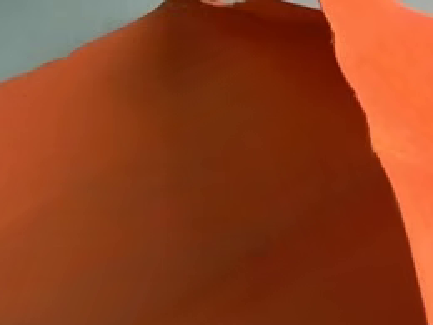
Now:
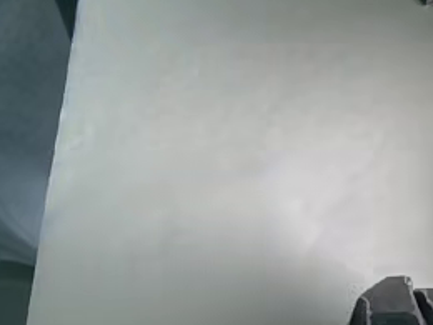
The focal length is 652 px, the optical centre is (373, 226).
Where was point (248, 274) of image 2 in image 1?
out of view
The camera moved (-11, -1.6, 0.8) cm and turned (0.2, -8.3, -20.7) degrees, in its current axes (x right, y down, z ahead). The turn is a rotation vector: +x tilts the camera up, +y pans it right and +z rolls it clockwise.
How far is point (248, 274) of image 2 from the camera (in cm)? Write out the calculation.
In image 1: out of view, so can't triangulate
Depth ≈ 13.2 cm
